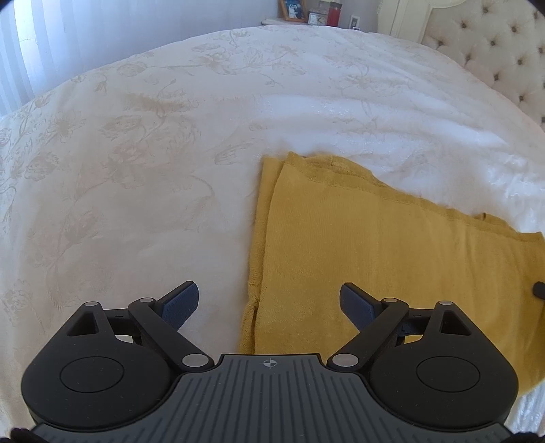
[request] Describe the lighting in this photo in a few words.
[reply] Bright and fairly even
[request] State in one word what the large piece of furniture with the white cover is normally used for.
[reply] Sleeping
[request] Say the depth of the mustard-yellow knit garment at <391, 258>. Measure in inches.
[reply] 8.6 inches
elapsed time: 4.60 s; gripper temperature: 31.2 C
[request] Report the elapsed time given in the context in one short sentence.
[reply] The elapsed time is 4.60 s.
[request] what's the real distance point <478, 296> to the spot at <334, 15>
Measure in inches.
[reply] 53.7 inches
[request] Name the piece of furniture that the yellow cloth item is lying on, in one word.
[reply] Bed
[request] which of the spot at <334, 15> and the white bedspread at <136, 170> does the camera see from farther away
[reply] the spot at <334, 15>
[request] Estimate the distance from the camera to point <421, 70>. Measure in inches.
[reply] 22.9 inches
